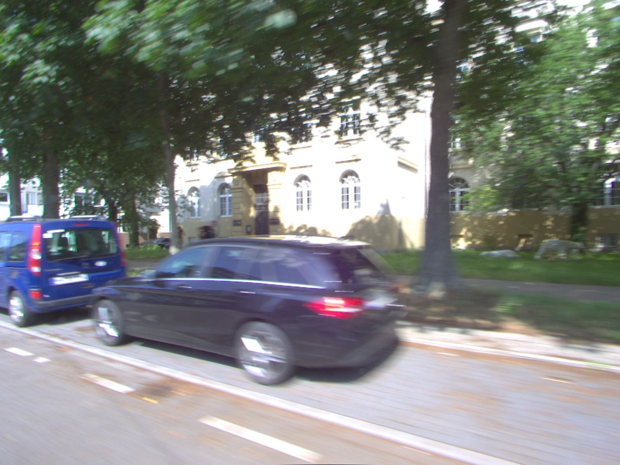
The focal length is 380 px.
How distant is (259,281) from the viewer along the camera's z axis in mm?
4037

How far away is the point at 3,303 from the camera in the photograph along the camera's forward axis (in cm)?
719

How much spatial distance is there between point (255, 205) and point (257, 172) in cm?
216

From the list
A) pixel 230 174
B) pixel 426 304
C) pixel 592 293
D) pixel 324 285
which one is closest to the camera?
pixel 324 285

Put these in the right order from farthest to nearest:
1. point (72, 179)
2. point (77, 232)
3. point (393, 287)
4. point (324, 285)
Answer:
point (72, 179) → point (77, 232) → point (393, 287) → point (324, 285)

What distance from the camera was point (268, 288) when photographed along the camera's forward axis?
377 centimetres

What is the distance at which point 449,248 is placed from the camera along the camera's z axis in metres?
6.86

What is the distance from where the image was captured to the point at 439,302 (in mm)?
6424

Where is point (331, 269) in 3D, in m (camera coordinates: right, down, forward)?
(0.22, 0.35, 3.77)

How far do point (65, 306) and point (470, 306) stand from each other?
6865mm

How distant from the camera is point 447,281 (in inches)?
268

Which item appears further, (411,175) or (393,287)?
(411,175)

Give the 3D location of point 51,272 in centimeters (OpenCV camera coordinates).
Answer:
(-434, 65, 655)

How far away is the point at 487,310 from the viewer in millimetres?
6014

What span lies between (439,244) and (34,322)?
7270 mm

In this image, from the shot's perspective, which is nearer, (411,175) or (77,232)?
(77,232)

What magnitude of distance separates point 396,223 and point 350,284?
1825cm

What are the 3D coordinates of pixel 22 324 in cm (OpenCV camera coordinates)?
(-482, 148, 656)

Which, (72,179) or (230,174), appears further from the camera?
(230,174)

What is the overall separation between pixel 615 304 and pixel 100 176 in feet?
73.1

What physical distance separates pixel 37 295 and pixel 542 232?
2373 cm

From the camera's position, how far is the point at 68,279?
6.80 meters

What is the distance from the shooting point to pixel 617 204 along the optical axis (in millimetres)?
20091
